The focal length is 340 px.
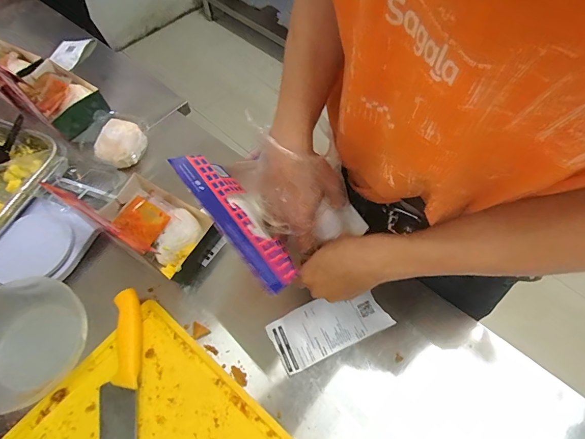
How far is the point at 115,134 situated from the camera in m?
0.613

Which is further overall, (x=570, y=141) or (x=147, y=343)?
(x=147, y=343)

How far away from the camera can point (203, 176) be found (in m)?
0.366

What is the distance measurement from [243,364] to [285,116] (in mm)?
342

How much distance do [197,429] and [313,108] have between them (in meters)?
0.414

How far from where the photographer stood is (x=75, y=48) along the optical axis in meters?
0.810

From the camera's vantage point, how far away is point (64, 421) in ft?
1.437

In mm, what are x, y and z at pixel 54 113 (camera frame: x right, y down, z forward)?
(-450, -200, 650)

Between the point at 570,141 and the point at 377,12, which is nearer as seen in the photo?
the point at 570,141

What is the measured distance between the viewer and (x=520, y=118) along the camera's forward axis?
21.6 centimetres

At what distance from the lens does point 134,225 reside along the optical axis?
1.720 feet

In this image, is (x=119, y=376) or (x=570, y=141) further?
(x=119, y=376)

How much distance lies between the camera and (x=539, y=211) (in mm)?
288

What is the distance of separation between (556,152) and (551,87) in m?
0.047

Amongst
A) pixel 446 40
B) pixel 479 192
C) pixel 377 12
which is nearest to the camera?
pixel 446 40

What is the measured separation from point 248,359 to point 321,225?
0.229 m

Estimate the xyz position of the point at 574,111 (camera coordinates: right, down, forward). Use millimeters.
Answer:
(159, -61, 189)

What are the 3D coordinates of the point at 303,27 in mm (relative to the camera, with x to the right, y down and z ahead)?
(12, -202, 357)

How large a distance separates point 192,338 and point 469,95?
0.456 metres

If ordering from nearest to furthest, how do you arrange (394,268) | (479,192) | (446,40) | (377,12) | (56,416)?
(446,40), (377,12), (479,192), (394,268), (56,416)

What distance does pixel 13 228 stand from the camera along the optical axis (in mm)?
541

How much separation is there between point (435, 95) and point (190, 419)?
0.457m

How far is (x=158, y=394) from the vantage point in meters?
0.449
